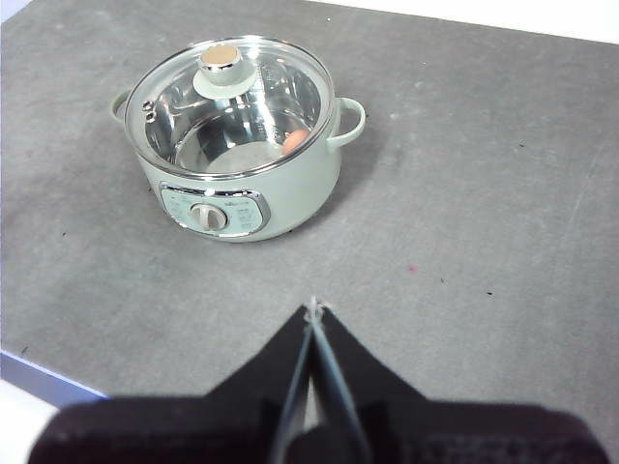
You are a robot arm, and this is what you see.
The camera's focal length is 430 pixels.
Query: what depth is the pot at (242, 174) at
I need it in cm.
Result: about 44.0 cm
Query: How far away does the spot at (204, 26) sit from the point where this was shot (cm)?
Result: about 82.7 cm
Query: Need depth of the spot at (333, 65) from the camera. I need it in cm.
Result: about 73.8 cm
Query: need distance the spot at (89, 155) to the pot at (242, 174)
I need it in cm.
Result: about 34.1 cm
